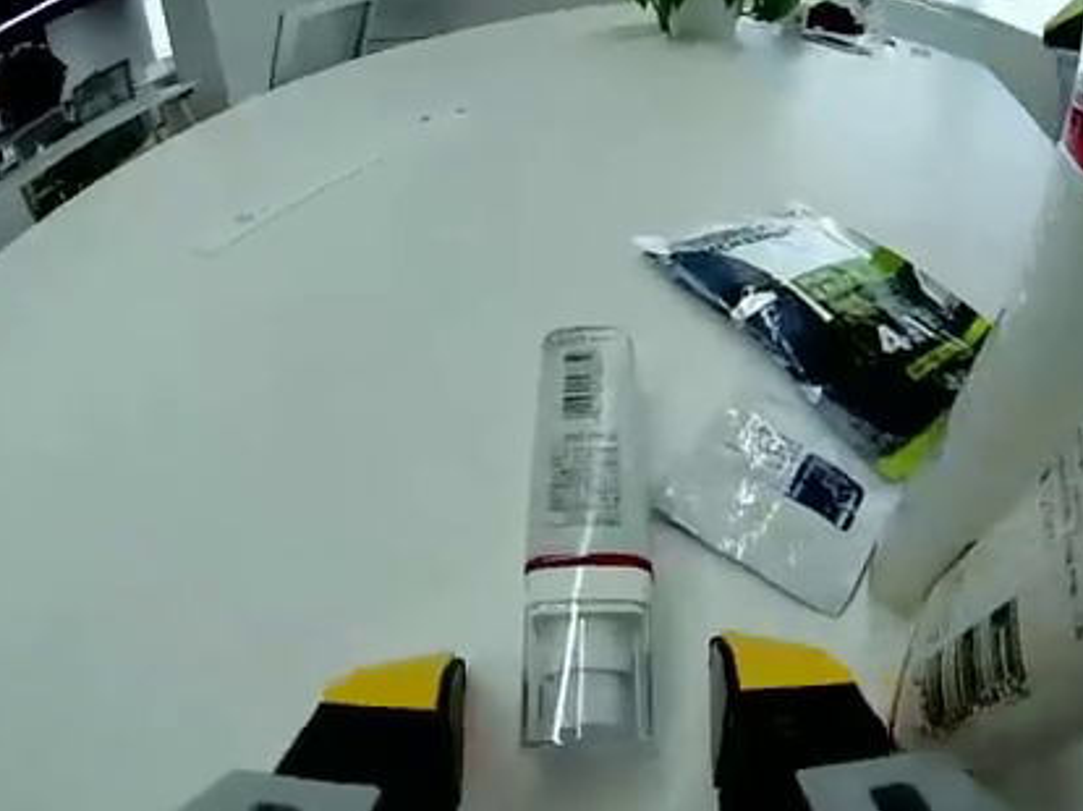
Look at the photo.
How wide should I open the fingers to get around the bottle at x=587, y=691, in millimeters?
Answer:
Maybe 26 mm.
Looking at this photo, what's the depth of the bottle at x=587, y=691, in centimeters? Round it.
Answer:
It's 10 cm away.
